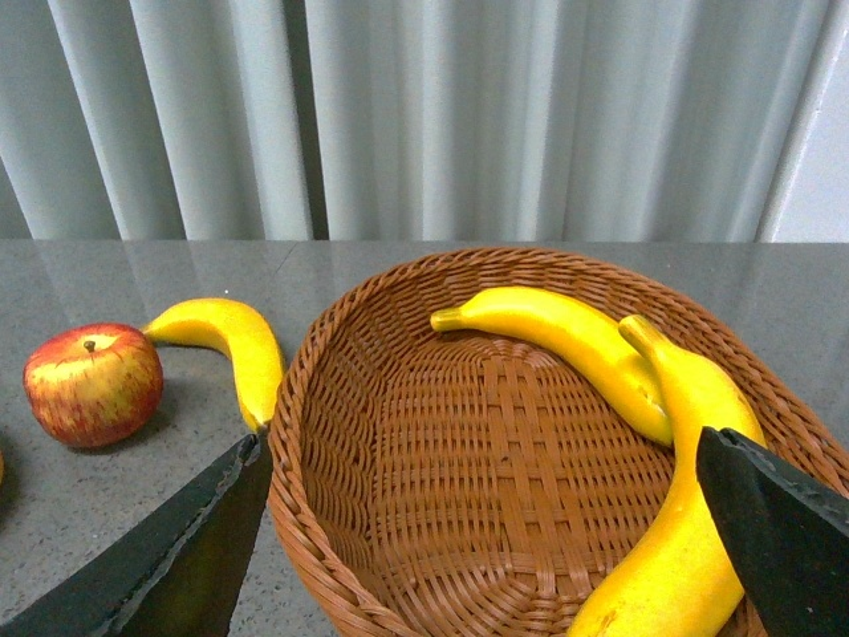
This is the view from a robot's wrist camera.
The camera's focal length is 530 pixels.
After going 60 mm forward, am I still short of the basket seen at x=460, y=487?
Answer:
Yep.
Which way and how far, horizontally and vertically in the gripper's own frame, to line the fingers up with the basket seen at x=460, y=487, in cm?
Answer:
Right by 1 cm, down by 15 cm.
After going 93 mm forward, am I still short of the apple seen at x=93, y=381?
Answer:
Yep.
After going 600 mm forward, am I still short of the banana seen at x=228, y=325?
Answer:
Nope.
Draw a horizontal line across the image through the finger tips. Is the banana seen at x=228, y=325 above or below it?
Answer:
Above.
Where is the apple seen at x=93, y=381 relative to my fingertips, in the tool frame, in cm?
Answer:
Left by 20 cm, down by 11 cm, forward by 17 cm.
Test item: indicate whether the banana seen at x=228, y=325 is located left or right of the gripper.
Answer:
Left.
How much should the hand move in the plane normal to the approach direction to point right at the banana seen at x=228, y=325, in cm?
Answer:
Left by 15 cm, down by 13 cm.
